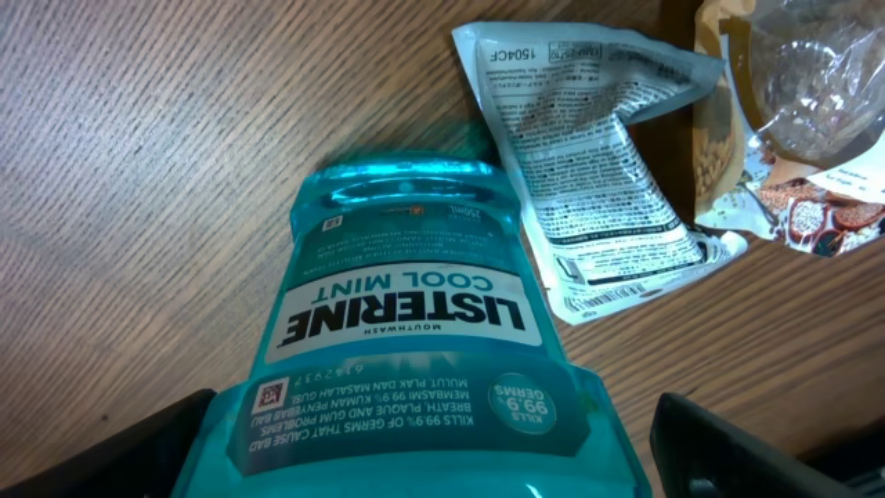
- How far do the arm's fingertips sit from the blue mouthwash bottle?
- about 3.1 cm
